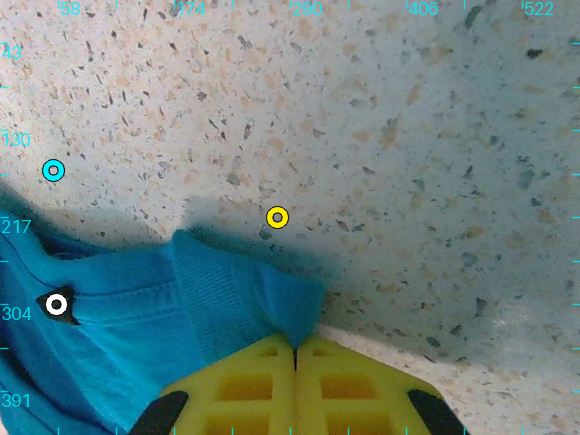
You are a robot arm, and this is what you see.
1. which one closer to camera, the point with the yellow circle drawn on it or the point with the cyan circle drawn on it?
The point with the yellow circle drawn on it.
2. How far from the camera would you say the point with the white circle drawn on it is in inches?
4.8 inches.
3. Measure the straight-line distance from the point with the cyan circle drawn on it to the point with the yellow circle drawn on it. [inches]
4.0 inches.
